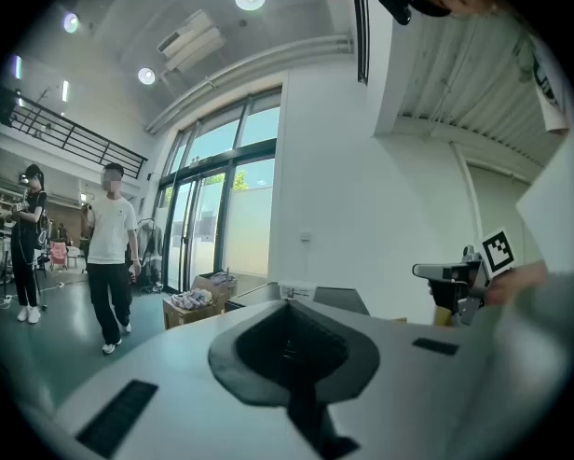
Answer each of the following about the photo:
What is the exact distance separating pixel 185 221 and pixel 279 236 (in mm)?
2070

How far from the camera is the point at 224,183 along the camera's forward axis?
212.7 centimetres

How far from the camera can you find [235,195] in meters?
2.064

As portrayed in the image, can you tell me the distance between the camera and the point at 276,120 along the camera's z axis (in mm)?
2072

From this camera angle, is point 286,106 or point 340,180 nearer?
point 340,180

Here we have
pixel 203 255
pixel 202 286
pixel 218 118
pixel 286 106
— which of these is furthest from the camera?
pixel 218 118

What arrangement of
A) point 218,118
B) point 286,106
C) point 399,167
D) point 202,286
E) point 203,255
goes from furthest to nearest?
point 218,118 → point 203,255 → point 286,106 → point 202,286 → point 399,167

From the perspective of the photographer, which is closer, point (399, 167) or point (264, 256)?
point (399, 167)

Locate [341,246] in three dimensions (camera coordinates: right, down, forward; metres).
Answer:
(0.493, 0.152, 1.221)

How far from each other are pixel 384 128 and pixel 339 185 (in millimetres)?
849

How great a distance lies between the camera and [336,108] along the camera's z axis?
1425 millimetres

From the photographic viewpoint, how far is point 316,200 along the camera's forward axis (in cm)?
135.1

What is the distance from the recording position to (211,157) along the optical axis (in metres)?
2.269

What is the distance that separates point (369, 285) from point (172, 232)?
11.373ft

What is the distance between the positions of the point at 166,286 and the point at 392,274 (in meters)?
3.855

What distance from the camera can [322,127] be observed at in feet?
4.737

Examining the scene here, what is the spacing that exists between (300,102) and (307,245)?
6.622 ft

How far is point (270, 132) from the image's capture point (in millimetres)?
2050

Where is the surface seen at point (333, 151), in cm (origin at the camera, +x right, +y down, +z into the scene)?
(49.8, -84.6, 136.5)

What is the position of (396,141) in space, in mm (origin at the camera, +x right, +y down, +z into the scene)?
(1201, -973, 1162)

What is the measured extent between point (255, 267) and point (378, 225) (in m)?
1.497

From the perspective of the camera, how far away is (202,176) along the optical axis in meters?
2.398

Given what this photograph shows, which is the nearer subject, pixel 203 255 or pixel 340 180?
pixel 340 180
